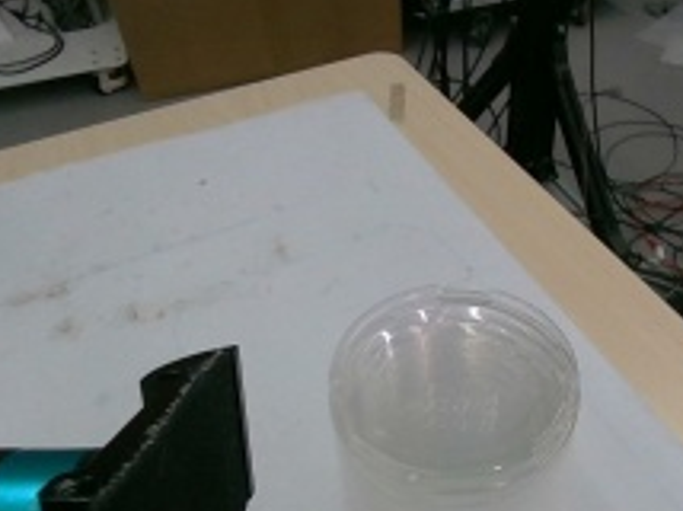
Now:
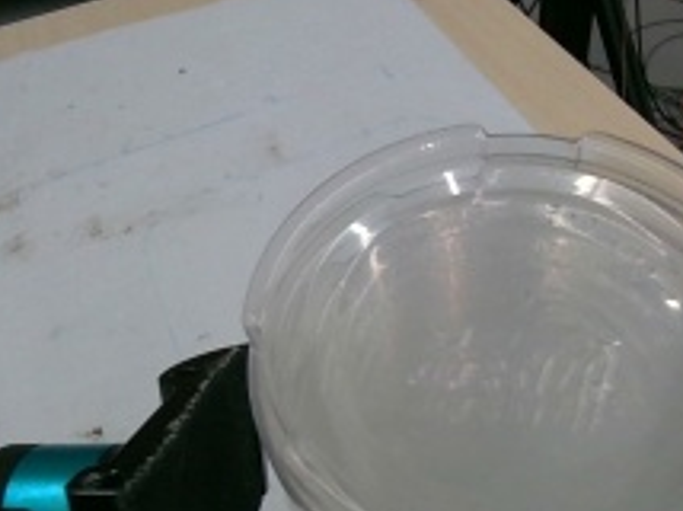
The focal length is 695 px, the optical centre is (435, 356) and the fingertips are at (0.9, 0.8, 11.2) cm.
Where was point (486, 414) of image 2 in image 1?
[440, 424]
